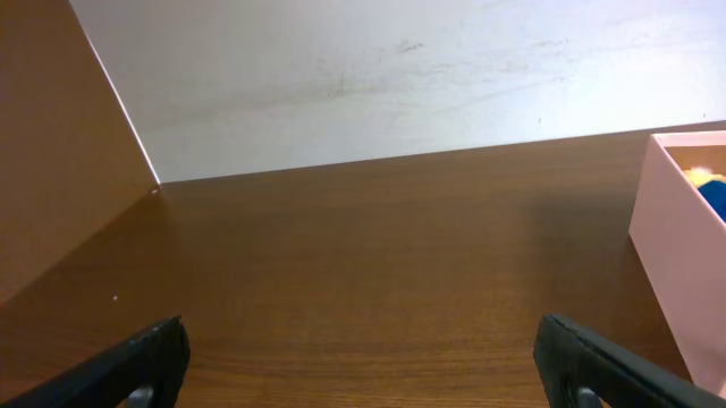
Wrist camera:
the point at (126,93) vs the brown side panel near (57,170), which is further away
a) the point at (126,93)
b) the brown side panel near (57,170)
a
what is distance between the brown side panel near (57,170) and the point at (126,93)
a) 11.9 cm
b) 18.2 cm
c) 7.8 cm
b
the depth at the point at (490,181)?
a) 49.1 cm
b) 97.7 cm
a
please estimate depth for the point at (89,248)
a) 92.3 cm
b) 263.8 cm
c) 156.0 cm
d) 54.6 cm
d
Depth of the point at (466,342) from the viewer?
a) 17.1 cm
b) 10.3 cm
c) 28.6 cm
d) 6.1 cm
c
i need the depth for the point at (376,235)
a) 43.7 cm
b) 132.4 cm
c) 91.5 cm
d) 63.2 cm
a
